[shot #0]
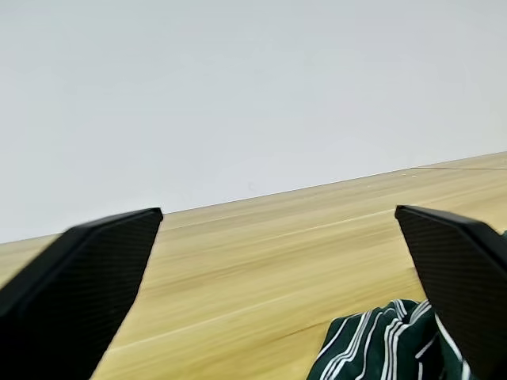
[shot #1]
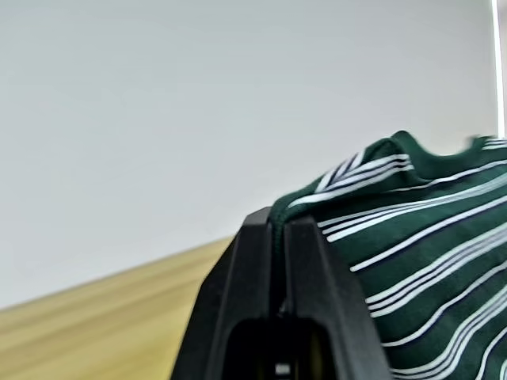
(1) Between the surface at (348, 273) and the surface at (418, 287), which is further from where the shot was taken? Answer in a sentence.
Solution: Of the pair the surface at (418, 287) and the surface at (348, 273), the one farther out is the surface at (418, 287).
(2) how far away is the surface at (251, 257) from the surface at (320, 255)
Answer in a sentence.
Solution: The estimated distance from the surface at (251, 257) to the surface at (320, 255) is 19 millimetres.
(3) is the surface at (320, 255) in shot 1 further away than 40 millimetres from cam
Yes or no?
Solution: Yes.
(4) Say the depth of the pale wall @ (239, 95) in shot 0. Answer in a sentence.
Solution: The distance from the camera to the pale wall @ (239, 95) in shot 0 is 643 millimetres.
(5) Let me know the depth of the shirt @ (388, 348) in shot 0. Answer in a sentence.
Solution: The shirt @ (388, 348) in shot 0 lies at roughly 175 millimetres from the camera.
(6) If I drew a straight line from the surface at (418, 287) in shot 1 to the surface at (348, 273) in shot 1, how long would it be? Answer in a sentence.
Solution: The segment joining the surface at (418, 287) in shot 1 and the surface at (348, 273) in shot 1 has a length of 54 millimetres.
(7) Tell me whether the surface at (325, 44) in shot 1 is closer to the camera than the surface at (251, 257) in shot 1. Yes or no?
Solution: No.
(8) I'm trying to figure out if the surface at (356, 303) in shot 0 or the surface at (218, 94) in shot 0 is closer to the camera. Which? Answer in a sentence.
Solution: When the surface at (356, 303) in shot 0 and the surface at (218, 94) in shot 0 are compared by distance to the camera, the closer is the surface at (356, 303) in shot 0.
